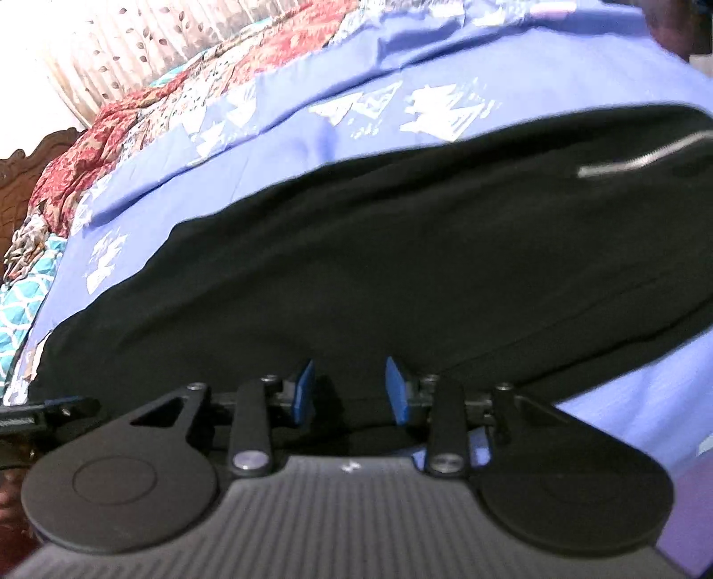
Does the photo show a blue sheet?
yes

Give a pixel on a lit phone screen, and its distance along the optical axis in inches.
This photo doesn't show any lit phone screen.

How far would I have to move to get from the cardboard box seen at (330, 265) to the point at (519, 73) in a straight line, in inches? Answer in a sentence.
No cardboard box in view, so I can't say.

